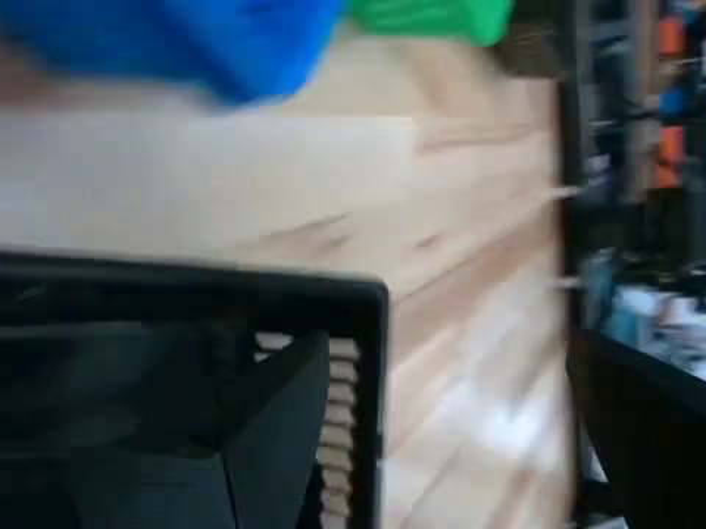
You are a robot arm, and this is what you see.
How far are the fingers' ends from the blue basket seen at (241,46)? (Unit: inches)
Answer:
About 3 in
